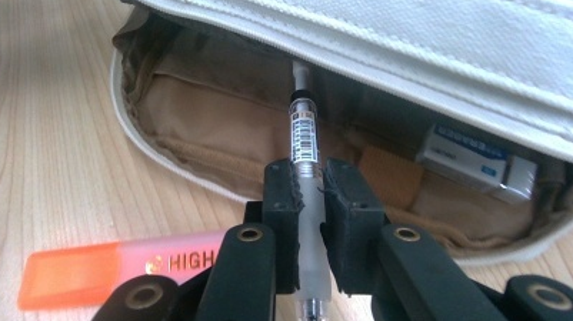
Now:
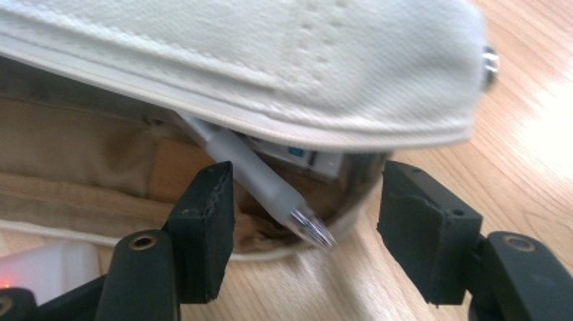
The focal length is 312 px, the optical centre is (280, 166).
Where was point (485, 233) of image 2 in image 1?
out of view
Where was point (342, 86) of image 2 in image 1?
out of view
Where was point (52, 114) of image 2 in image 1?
[270, 113]
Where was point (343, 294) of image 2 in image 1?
hidden
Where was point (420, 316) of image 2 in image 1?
out of view
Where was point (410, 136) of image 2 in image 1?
out of view
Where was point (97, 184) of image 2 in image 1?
hidden
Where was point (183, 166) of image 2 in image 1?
[391, 171]
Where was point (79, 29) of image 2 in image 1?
[407, 53]
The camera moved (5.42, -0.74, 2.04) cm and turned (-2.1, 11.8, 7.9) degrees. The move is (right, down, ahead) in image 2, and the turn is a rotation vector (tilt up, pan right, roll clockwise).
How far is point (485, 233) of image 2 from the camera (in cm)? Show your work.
In image 1: out of view, so can't triangulate
Depth ≈ 13.0 cm
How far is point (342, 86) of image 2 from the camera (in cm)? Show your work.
In image 1: out of view, so can't triangulate
Depth ≈ 6.5 cm
